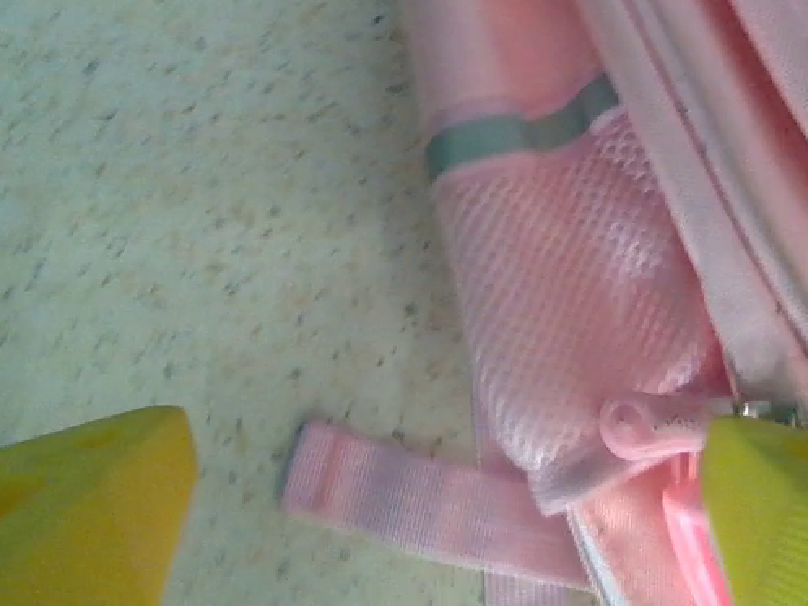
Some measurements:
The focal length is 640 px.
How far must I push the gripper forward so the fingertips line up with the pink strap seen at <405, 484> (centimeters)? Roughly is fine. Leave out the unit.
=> 6
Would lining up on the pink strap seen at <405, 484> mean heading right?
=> No.
